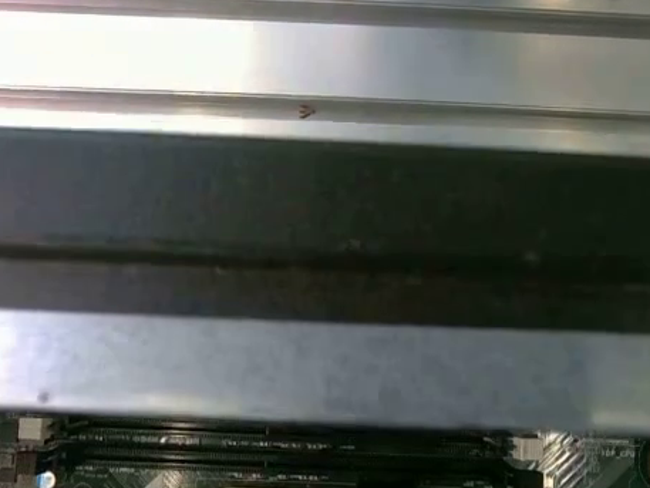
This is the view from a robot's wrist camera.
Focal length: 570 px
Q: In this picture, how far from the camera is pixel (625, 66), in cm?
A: 22.3
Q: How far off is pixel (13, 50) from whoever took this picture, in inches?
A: 9.1
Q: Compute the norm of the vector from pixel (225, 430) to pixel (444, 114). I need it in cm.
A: 14.3
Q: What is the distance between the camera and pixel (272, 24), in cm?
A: 23.0
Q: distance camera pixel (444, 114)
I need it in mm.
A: 224
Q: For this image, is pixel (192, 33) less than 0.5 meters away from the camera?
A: yep
